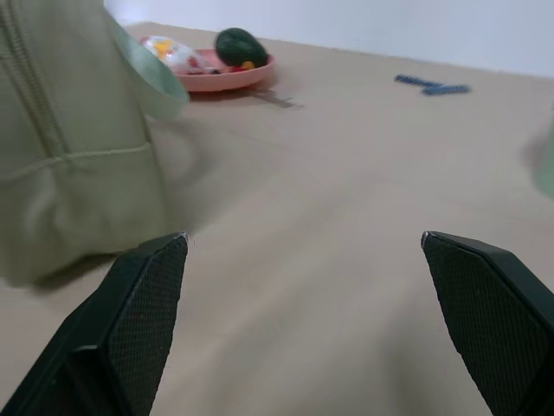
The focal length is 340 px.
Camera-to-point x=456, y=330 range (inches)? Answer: About 3.3 in
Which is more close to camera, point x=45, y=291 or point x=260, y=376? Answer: Point x=260, y=376
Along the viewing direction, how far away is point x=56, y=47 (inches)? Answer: About 5.9 in
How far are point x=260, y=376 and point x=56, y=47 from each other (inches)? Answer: About 6.7 in
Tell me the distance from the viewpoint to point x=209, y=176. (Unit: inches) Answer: About 11.1 in
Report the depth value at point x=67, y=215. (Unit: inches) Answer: About 7.0 in
